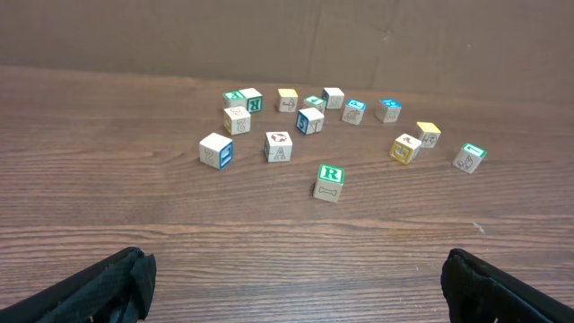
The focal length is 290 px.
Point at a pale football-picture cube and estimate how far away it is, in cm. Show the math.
Position in the image: (216, 144)
Endpoints: (199, 145), (232, 156)
Span in pixels = sqrt((232 - 199)**2 + (156 - 145)**2) = 35 px
Physical span ~ 4.4 cm
Depth = focal length * physical span / span in pixels = 290 * 4.4 / 35 = 36.5 cm
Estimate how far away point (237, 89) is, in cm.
56.3
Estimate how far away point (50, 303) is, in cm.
6.0
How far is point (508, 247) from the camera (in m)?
0.33
